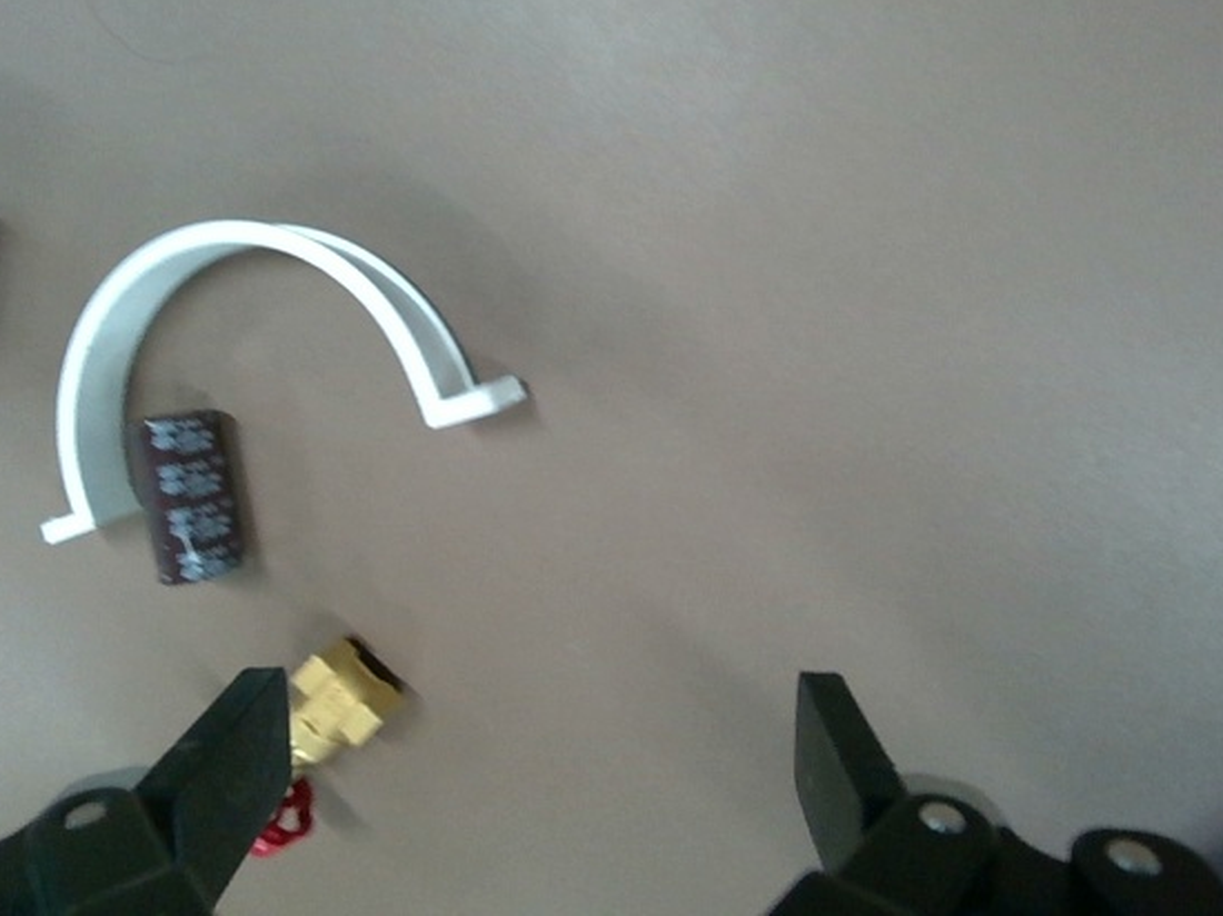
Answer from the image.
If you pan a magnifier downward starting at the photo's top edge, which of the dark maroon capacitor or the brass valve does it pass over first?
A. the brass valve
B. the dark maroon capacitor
B.
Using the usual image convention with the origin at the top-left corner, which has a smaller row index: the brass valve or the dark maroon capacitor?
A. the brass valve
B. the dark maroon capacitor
B.
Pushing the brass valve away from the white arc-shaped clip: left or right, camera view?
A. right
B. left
A.
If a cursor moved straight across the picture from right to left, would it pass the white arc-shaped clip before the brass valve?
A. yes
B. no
B.
